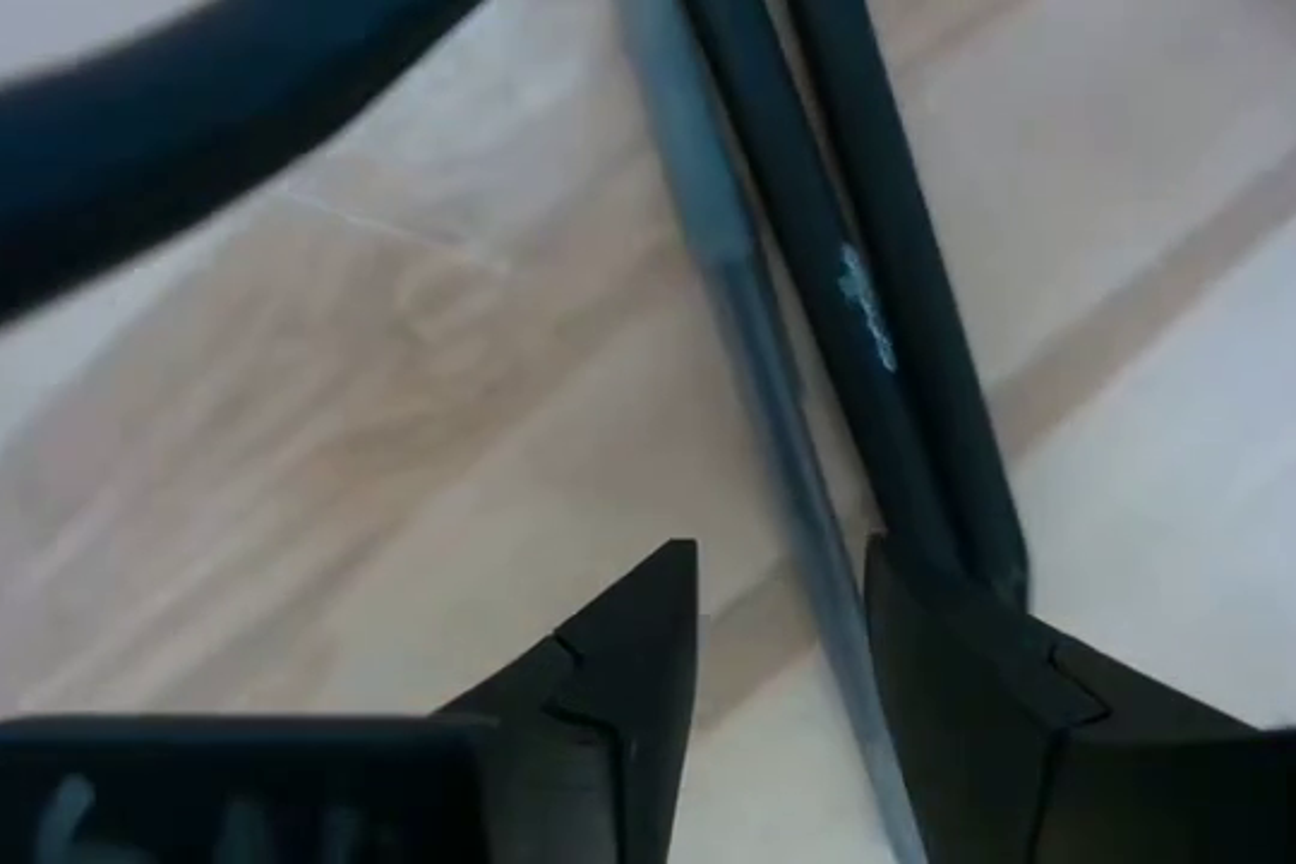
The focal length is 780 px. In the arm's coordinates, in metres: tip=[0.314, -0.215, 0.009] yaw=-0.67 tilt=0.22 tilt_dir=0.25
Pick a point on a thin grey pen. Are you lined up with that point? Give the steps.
Thin grey pen: pixel (759, 382)
Going straight down, the gripper lands at: (766, 542)
Gap right in the image ≈ -0.003 m
Gap up in the image ≈ 0.026 m
Image right, in the arm's axes = (cos(yaw), sin(yaw)) = (cos(-0.67), sin(-0.67)) = (0.784, -0.621)
Image up, in the arm's axes = (-sin(yaw), cos(yaw)) = (0.621, 0.784)
Move = gap right × image right + gap up × image up = -0.003 × (0.784, -0.621) + 0.026 × (0.621, 0.784) = (0.014, 0.022) m
Target = tip + move = (0.314, -0.215) + (0.014, 0.022) = (0.328, -0.193) m
Distance to move = √(0.014² + 0.022²) = 0.026 m
Lined up (within 0.02 m)? 0.026 ≥ 0.02, so no
